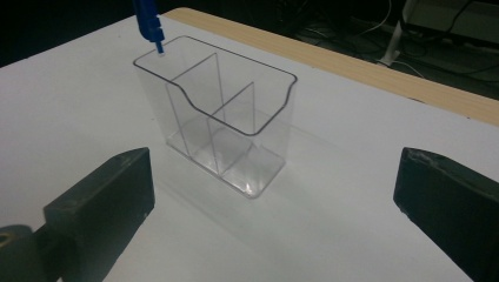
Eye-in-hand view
The physical width of the organiser comes out to 13 cm.
In this image, the depth of the blue pen is roughly 18 cm.
The distance of the organiser near (220, 95) from the blue pen near (147, 20) is about 10 cm.
